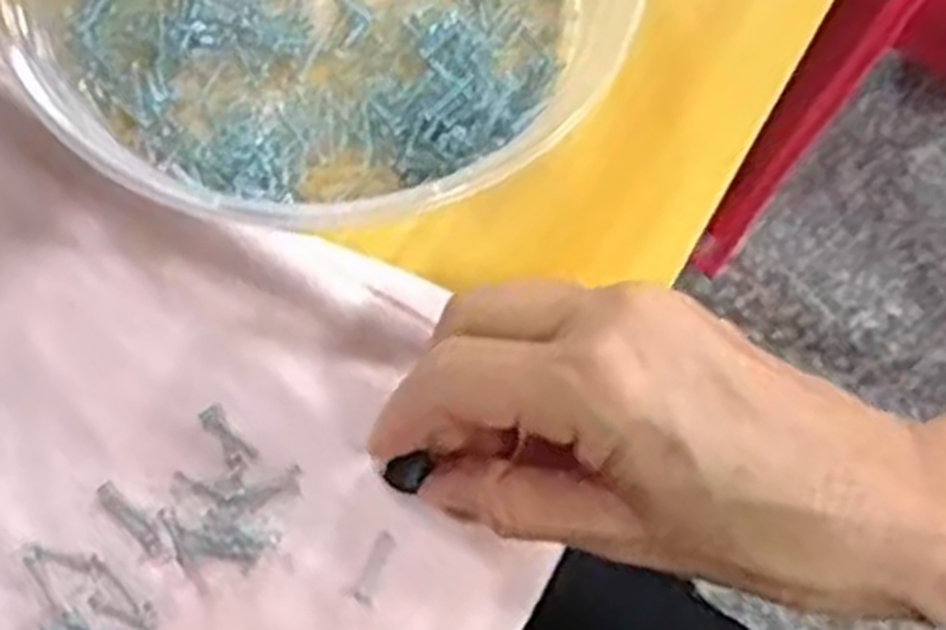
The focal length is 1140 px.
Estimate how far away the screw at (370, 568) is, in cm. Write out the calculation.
Edge pixels: (391, 533), (358, 603)
True size ≈ 2.1 cm
Size in pixels = √((391 − 358)² + (603 − 533)²) = 77 px
Distance from the camera = focal length × true size / size in pixels = 1140 × 2.1 / 77 = 31.1 cm
